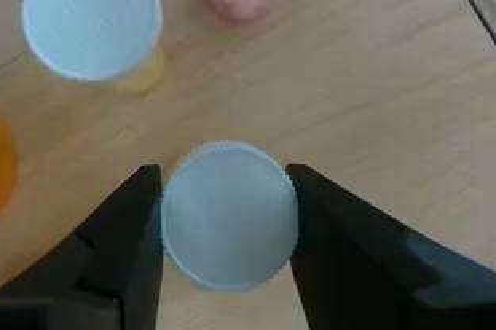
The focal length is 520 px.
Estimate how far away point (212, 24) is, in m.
0.156
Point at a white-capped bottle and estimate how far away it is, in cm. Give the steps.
Pixel: (230, 217)
Edge pixels: (229, 141), (229, 292)
Size in pixels = 292 - 141 = 151 px
Actual size ~ 2.8 cm
Depth = focal length * actual size / size in pixels = 520 * 2.8 / 151 = 9.6 cm
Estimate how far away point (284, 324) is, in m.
0.152
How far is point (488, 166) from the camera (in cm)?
15.4
